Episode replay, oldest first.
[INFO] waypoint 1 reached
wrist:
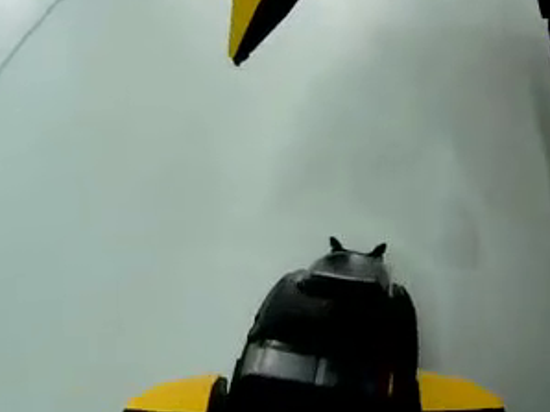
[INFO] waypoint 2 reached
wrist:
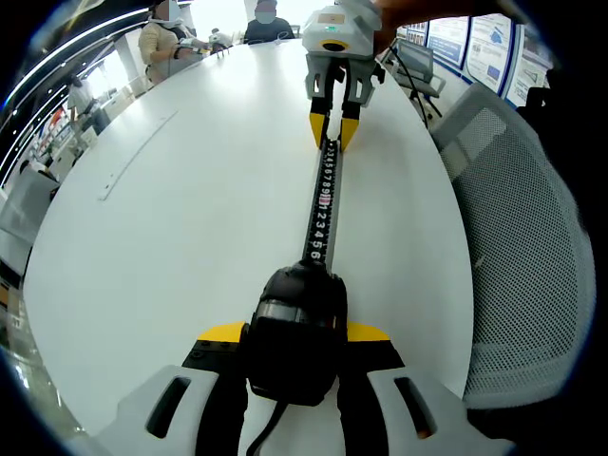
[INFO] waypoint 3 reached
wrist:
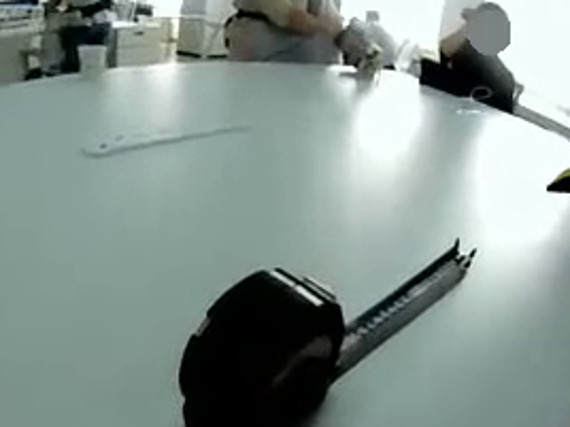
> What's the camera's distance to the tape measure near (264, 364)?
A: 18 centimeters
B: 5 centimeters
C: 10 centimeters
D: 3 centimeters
A
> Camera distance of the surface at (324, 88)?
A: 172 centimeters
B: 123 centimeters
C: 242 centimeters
B
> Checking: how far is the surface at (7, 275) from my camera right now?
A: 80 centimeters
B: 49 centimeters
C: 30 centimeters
C
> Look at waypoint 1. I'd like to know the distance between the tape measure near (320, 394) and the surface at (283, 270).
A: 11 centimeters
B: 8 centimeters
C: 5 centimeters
A
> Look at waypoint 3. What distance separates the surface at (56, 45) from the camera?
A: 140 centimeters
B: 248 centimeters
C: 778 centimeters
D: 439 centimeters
B
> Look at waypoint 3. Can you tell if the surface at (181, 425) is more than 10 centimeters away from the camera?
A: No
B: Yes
B
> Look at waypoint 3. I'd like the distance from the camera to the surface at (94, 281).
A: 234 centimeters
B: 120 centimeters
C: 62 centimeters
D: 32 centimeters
D
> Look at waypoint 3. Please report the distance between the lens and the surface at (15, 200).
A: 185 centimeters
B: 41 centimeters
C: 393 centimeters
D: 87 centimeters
B
